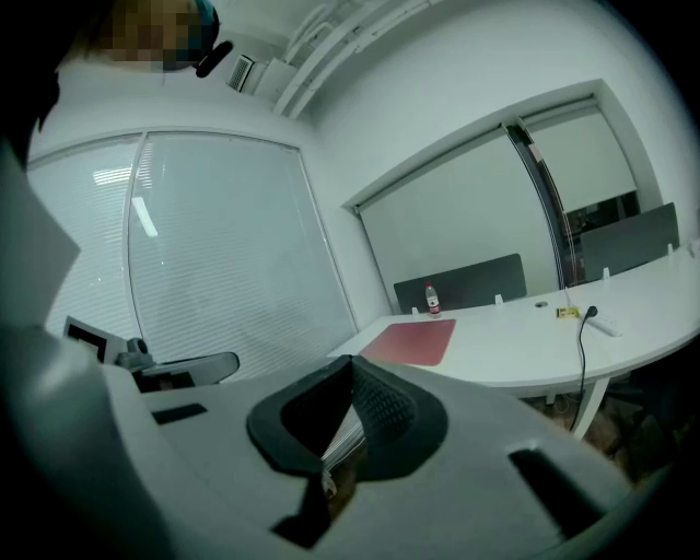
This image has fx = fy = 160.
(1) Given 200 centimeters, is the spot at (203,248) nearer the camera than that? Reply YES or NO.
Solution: YES.
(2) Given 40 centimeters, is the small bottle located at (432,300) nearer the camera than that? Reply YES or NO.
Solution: NO.
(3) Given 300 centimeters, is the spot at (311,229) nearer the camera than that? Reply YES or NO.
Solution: YES.
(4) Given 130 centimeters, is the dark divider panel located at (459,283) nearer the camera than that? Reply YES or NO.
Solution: YES.
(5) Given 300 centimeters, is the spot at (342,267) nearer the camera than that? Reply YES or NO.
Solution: YES.
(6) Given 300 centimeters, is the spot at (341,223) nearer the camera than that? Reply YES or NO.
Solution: YES.
